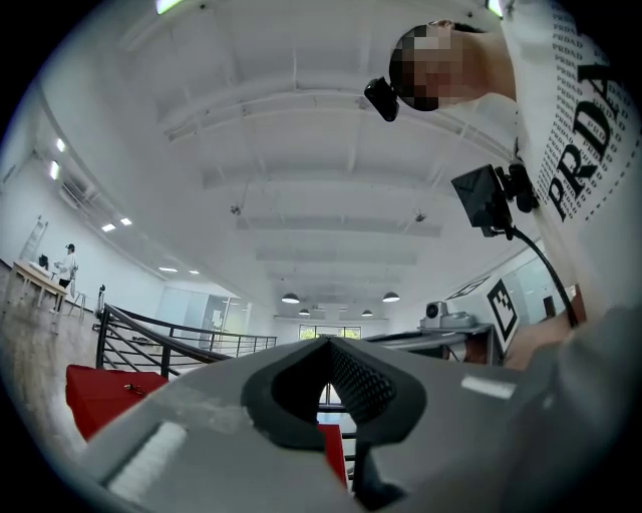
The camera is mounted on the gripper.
<question>Is pixel <390, 215> at less than 7 m from the camera? Yes or no?</question>
<answer>yes</answer>
<question>Depth of pixel <203, 189> from the viewer? Use m.</question>
<answer>2.35 m</answer>
<question>what depth is pixel <192, 166> at
Use m.</question>
<answer>1.93 m</answer>
